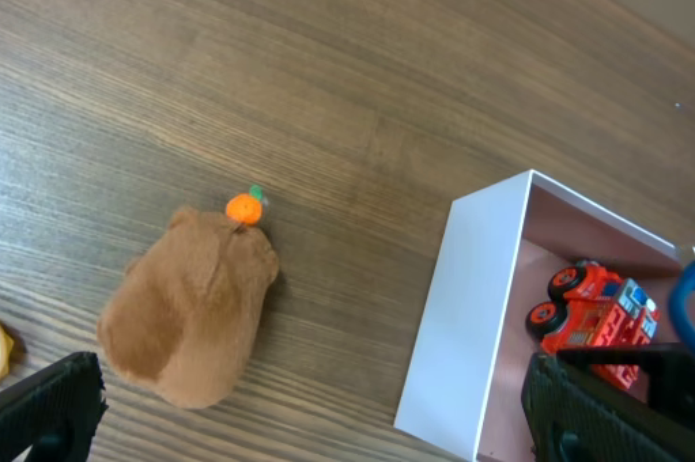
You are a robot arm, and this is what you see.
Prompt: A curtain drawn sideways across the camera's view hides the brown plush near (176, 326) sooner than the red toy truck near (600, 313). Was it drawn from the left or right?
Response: Left.

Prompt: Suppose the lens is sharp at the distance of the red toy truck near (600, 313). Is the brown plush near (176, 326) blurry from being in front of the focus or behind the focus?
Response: In front of the focus.

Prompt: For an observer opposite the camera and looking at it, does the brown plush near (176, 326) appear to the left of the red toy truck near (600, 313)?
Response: No.

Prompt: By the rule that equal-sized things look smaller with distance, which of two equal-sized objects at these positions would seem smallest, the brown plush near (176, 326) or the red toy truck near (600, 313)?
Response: The red toy truck.

